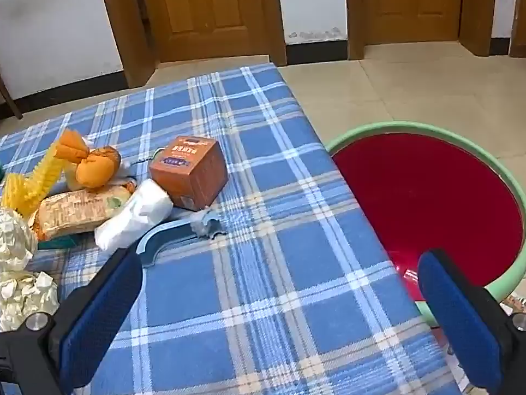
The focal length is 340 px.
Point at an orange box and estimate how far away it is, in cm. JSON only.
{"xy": [190, 168], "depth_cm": 25.5}
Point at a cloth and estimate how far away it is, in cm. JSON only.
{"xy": [272, 351], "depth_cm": 17.6}
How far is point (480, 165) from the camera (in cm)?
33.3
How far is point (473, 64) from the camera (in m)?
1.73
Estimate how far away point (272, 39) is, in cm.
179.0
